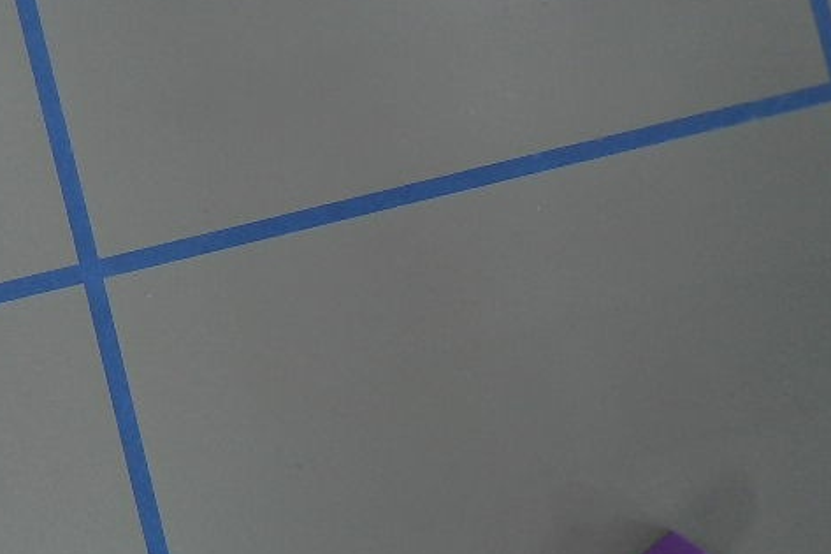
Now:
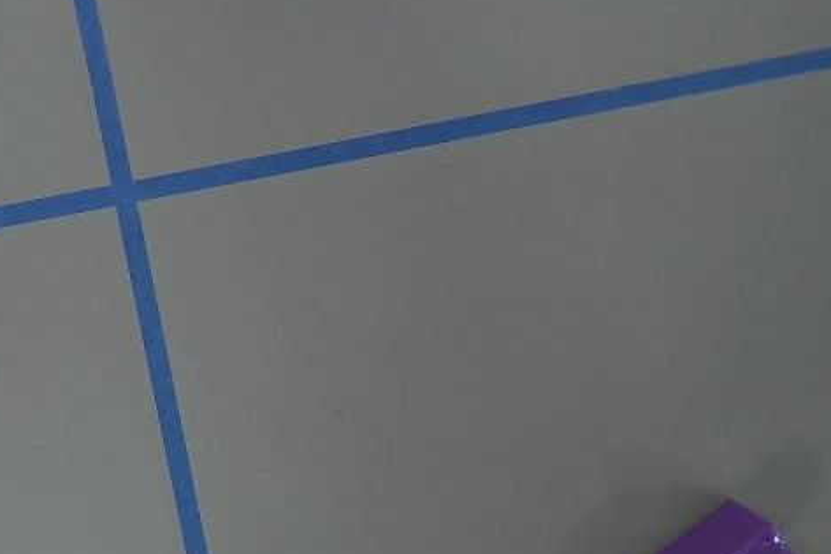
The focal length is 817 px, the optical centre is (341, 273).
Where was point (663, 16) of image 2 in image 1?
[576, 87]
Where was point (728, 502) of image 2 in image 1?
[668, 532]
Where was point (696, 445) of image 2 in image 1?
[635, 480]
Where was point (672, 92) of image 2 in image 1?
[589, 154]
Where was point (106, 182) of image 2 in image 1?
[74, 261]
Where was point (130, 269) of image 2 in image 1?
[99, 341]
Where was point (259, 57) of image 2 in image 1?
[210, 141]
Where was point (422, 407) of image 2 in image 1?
[375, 456]
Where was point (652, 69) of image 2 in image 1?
[570, 134]
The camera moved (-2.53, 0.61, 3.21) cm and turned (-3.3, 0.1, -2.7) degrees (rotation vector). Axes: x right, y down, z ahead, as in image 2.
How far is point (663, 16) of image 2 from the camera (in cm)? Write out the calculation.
Match in image 1: (576, 87)
Lens distortion: small
With the camera's turn undone = (576, 87) rotated by (3.3, -0.1, 2.7) degrees = (588, 48)
Disparity in x = 588 - 663 = -75 px
Pixels from centre = 588 - 341 = 247 px
Depth = (focal length · move right - pixels from centre · move ahead) / disparity = (817 · (-2.53) - 247 · 3.21) / (-75) = (-2067.01 - 792.87) / (-75) = -2859.88 / (-75) = 38.1 cm
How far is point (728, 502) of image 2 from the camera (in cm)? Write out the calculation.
Match in image 1: (668, 532)
Lens distortion: small
With the camera's turn undone = (668, 532) rotated by (3.3, -0.1, 2.7) degrees = (650, 496)
Disparity in x = 650 - 728 = -78 px
Pixels from centre = 650 - 341 = 309 px
Depth = (focal length · move right - pixels from centre · move ahead) / disparity = (817 · (-2.53) - 309 · 3.21) / (-78) = (-2067.01 - 991.89) / (-78) = -3058.9 / (-78) = 39.2 cm
